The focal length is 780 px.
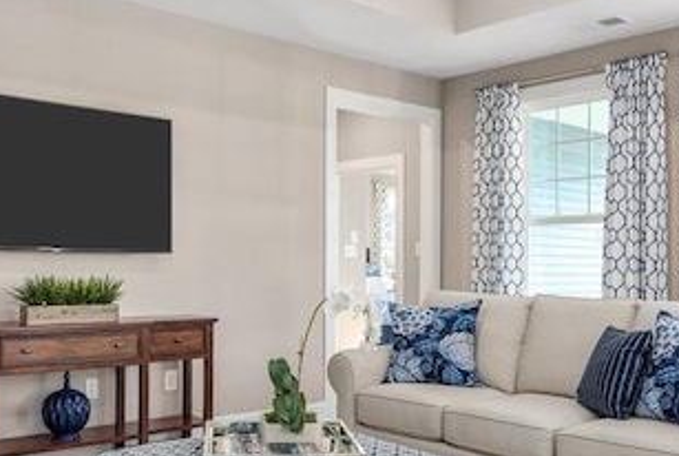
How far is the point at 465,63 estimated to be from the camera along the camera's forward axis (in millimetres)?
5968

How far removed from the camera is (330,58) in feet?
18.7

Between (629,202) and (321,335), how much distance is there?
2.30 m

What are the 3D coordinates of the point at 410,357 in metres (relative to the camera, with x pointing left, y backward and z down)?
(-0.36, -4.00, 0.67)

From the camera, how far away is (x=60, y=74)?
4.40 m

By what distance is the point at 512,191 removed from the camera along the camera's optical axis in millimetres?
5919

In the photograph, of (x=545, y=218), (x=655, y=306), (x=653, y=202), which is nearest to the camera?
(x=655, y=306)

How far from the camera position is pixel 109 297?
4194 mm

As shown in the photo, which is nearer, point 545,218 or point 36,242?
point 36,242

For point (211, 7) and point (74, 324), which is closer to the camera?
point (74, 324)

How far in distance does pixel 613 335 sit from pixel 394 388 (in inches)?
43.0

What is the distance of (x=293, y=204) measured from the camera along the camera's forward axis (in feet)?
17.9

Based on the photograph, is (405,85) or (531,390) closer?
(531,390)

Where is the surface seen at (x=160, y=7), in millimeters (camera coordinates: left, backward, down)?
(1067, -4757, -1301)

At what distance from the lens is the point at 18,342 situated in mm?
3728

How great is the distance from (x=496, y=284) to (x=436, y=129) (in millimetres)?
1402

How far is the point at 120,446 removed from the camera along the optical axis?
4.23 metres

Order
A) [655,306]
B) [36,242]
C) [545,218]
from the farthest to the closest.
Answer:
1. [545,218]
2. [36,242]
3. [655,306]

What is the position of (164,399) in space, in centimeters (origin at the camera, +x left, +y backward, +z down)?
(107, -473, 105)

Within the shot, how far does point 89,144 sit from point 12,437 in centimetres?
165

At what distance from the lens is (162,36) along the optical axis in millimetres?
4817

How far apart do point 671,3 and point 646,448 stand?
288cm

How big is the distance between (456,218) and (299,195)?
5.00ft
